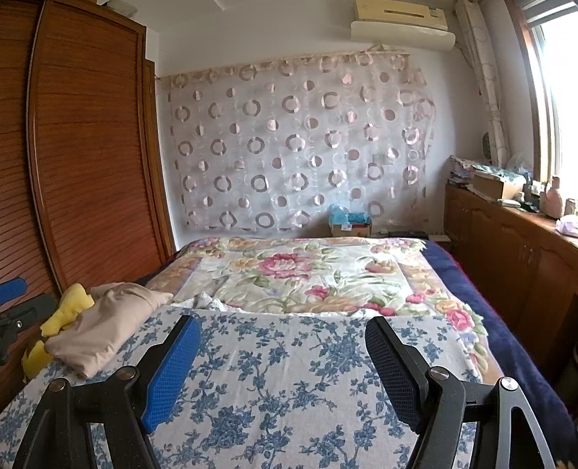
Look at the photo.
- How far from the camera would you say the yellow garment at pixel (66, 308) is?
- Roughly 47.5 centimeters.
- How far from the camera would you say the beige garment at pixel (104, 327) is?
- Roughly 32.3 centimeters.
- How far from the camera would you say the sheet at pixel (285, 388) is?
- Roughly 30.2 centimeters.
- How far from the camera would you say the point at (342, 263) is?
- Roughly 123.5 centimeters.
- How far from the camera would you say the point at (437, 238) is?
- Roughly 193.1 centimeters.
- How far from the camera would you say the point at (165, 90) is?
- Roughly 189.9 centimeters.
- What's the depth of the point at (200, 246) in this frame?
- Roughly 146.7 centimeters.
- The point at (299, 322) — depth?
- Roughly 43.6 centimeters.
